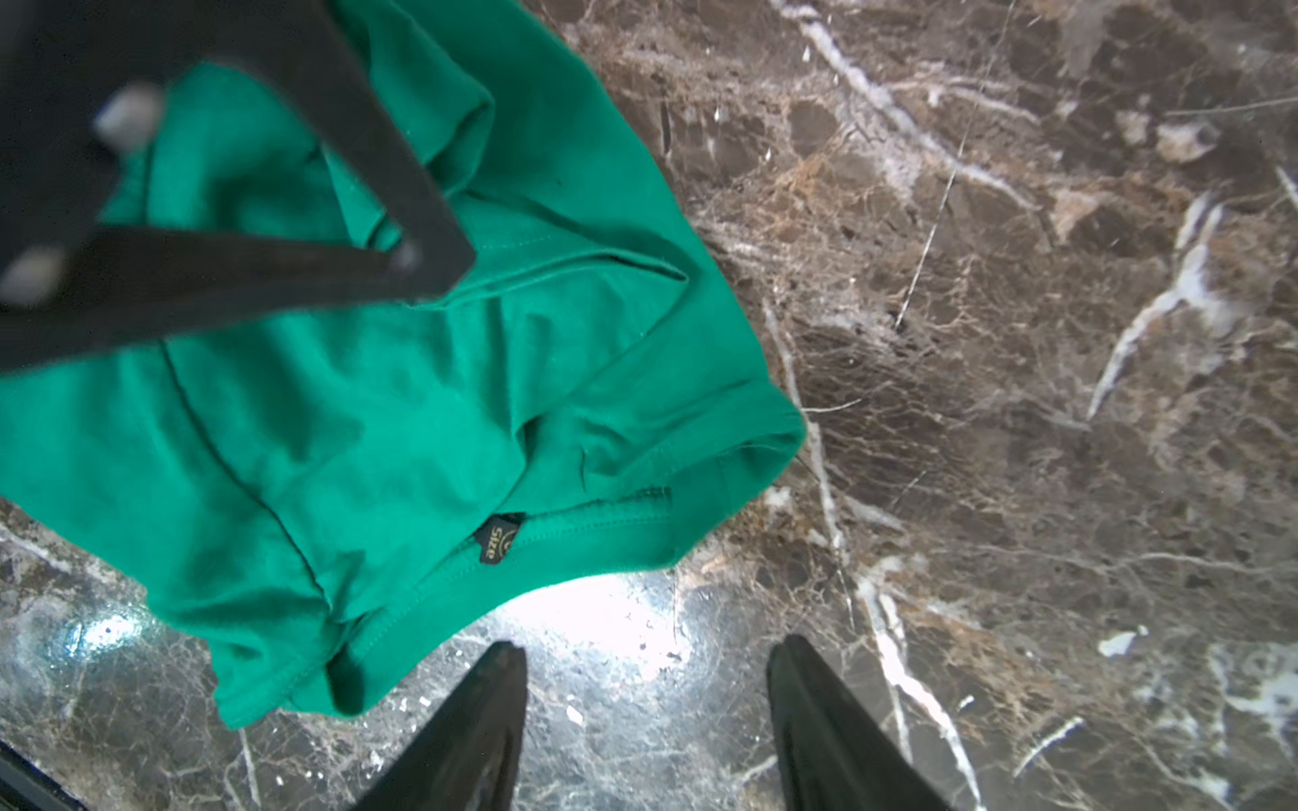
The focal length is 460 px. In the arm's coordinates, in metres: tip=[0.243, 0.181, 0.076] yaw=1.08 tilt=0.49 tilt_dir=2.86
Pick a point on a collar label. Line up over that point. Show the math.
Collar label: at (497, 538)
Where the gripper would land: (668, 568)
Error right in the picture ≈ -0.060 m
Error up in the picture ≈ 0.006 m
Picture right, in the arm's axes = (cos(yaw), sin(yaw)) = (cos(1.08), sin(1.08)) = (0.471, 0.882)
Picture up, in the arm's axes = (-sin(yaw), cos(yaw)) = (-0.882, 0.471)
Move = error right × picture right + error up × picture up = -0.060 × (0.471, 0.882) + 0.006 × (-0.882, 0.471) = (-0.034, -0.050) m
Target = tip + move = (0.243, 0.181) + (-0.034, -0.050) = (0.209, 0.131) m
Distance to move = √((-0.034)² + (-0.050)²) = 0.060 m
Lined up before moving (within 0.02 m)? 0.060 ≥ 0.02, so no
